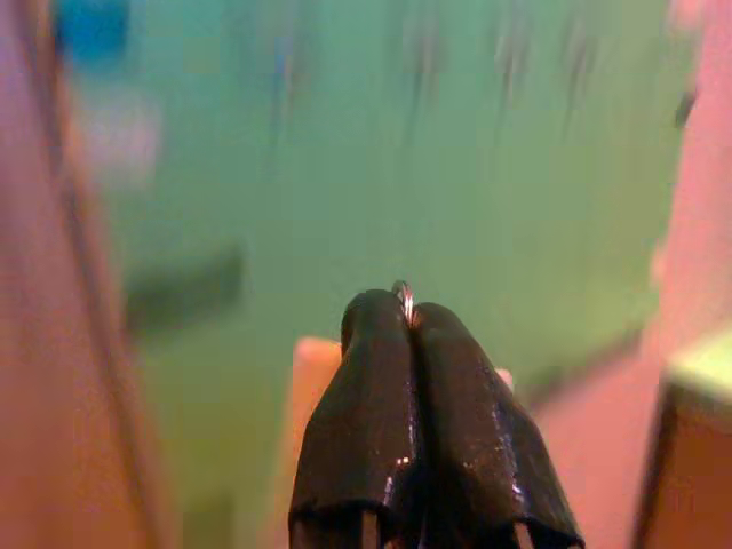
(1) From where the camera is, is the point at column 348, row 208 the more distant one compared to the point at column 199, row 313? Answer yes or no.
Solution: Yes
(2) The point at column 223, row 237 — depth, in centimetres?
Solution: Somewhere near 19.6 centimeters.
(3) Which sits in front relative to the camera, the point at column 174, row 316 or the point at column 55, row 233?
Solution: I'd say the point at column 55, row 233.
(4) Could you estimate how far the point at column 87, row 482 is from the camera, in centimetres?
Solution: Somewhere near 18.8 centimeters.
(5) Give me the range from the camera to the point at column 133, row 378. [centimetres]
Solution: I'd estimate 18.9 centimeters.
